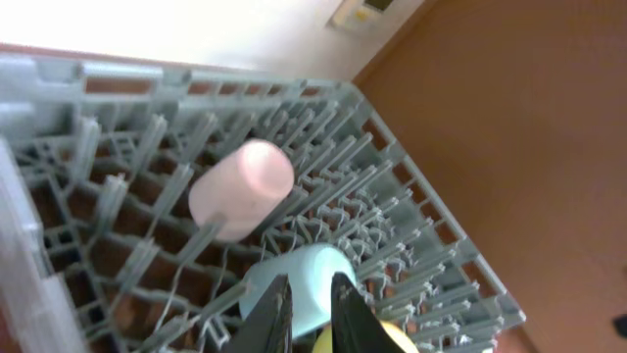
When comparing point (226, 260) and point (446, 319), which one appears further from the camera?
point (446, 319)

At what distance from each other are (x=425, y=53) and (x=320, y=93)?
34.2 centimetres

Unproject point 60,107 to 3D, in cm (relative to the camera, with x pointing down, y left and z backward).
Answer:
(-5.9, 21.3, -26.4)

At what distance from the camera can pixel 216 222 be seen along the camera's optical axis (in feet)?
0.922

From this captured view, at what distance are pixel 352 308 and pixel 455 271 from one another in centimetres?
51.1

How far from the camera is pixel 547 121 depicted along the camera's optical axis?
1.950 ft

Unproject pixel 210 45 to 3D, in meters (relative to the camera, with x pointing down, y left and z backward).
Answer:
(-0.205, 0.161, -0.491)

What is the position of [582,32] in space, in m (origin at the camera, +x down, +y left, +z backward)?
(-0.253, -0.468, -0.550)

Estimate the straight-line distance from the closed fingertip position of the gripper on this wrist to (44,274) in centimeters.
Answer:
16.2

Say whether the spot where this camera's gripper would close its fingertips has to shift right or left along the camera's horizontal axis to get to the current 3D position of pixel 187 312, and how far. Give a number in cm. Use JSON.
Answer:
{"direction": "left", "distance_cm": 10.4}

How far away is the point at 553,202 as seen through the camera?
60.5cm

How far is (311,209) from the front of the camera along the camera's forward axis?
17.81 inches

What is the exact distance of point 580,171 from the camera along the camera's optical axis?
1.884 ft

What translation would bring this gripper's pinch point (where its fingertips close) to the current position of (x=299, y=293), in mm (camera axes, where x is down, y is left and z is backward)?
(54, 10, -145)

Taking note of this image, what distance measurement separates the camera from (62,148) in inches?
11.33

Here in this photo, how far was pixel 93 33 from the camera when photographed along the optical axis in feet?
1.211

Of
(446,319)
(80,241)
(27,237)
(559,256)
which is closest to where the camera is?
(27,237)

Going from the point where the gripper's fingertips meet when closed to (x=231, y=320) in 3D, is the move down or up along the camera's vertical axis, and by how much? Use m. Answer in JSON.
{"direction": "down", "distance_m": 0.099}

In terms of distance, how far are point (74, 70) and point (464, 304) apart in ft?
1.810

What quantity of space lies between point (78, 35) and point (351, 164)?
1.381 feet

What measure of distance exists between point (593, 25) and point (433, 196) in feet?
1.330

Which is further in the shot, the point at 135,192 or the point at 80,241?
the point at 135,192

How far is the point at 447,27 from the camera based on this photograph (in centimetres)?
68.7

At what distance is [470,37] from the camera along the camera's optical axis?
0.661 m

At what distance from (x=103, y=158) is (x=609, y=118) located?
2.485ft

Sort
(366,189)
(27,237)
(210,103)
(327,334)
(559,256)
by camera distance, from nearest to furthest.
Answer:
(27,237)
(327,334)
(210,103)
(366,189)
(559,256)
